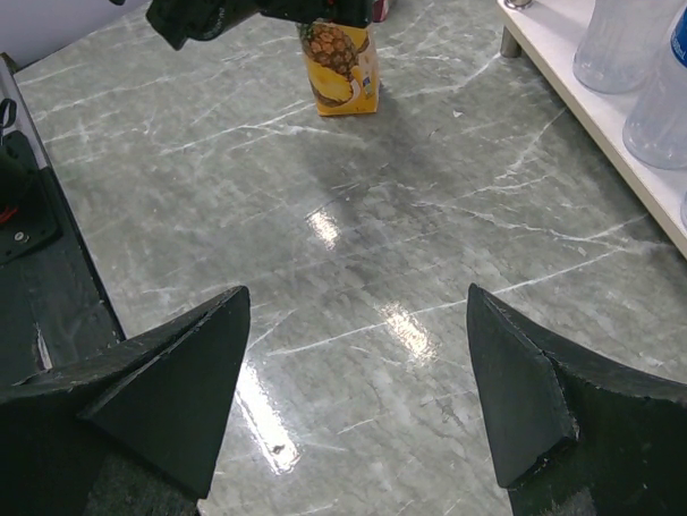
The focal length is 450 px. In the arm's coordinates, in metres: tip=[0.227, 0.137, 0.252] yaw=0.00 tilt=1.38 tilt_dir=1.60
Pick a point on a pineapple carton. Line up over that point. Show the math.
Pineapple carton: pixel (338, 53)
Where the gripper would land: (407, 410)
Gap right in the image ~ -0.050 m
Gap up in the image ~ 0.312 m
Image right, in the arm's axes = (cos(yaw), sin(yaw)) = (cos(0.00), sin(0.00)) = (1.000, 0.000)
Image up, in the arm's axes = (-sin(yaw), cos(yaw)) = (0.000, 1.000)
Move = gap right * image right + gap up * image up = -0.050 * (1.000, 0.000) + 0.312 * (0.000, 1.000) = (-0.050, 0.312) m
New position = tip + move = (0.227, 0.137) + (-0.050, 0.312) = (0.177, 0.449) m
Length of the move = sqrt((-0.050)**2 + 0.312**2) = 0.316 m
Lined up before the move (within 0.02 m)? 0.316 >= 0.02, so no
